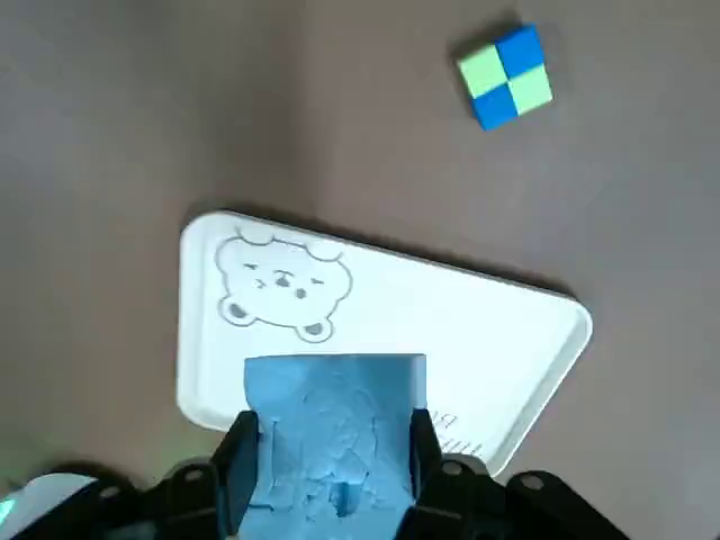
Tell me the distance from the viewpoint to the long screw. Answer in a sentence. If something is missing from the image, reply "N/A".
N/A
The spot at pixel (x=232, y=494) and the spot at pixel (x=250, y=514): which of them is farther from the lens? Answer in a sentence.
The spot at pixel (x=250, y=514) sits farther back.
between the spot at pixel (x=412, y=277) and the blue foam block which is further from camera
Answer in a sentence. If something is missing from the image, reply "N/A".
That's the spot at pixel (x=412, y=277).
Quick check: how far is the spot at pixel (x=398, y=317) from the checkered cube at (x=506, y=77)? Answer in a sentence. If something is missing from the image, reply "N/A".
I get 0.181 m.
